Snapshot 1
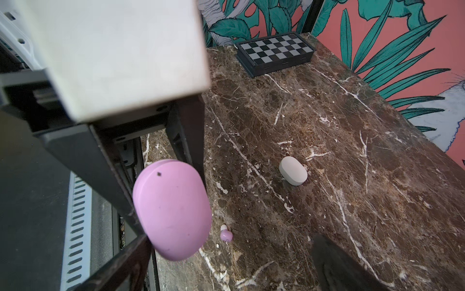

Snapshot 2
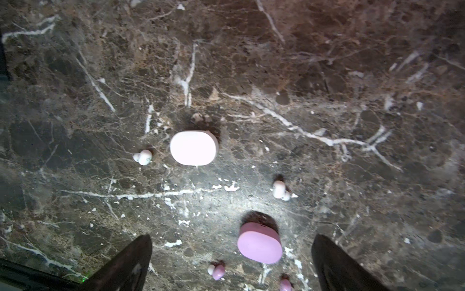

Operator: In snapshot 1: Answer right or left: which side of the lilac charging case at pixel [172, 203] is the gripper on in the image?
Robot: right
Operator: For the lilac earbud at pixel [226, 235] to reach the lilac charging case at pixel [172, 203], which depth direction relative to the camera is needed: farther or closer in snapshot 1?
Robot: closer
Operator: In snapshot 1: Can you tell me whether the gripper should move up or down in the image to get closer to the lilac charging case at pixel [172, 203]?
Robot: up
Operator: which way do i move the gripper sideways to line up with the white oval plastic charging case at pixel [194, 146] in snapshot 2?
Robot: left
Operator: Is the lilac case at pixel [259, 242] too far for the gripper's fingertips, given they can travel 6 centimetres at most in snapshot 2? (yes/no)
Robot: Yes
